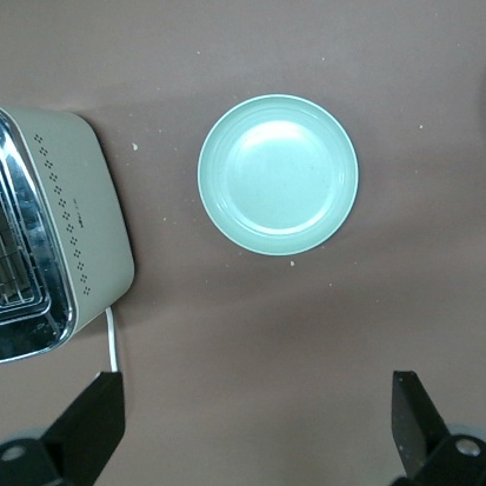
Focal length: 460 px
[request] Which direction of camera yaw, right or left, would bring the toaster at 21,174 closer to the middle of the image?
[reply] left
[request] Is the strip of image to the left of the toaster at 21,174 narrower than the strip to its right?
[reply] yes
